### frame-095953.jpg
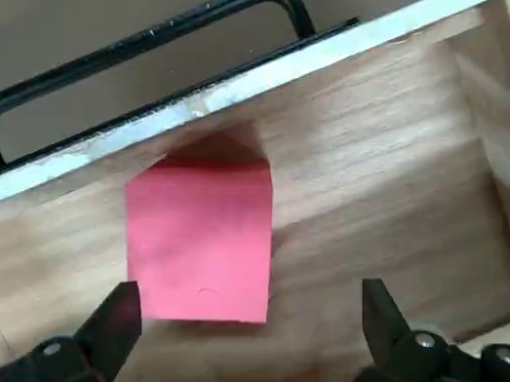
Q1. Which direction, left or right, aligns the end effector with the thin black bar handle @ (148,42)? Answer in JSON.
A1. {"value": "left"}

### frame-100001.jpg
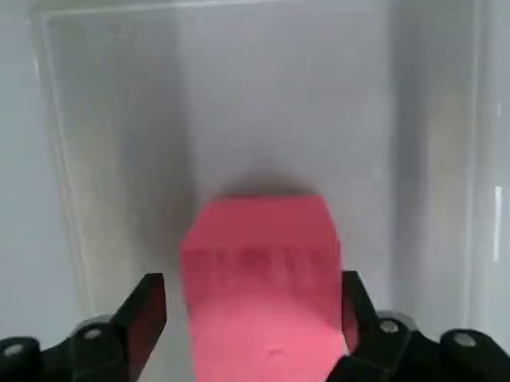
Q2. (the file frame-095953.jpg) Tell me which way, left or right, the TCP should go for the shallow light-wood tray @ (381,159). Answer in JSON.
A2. {"value": "right"}

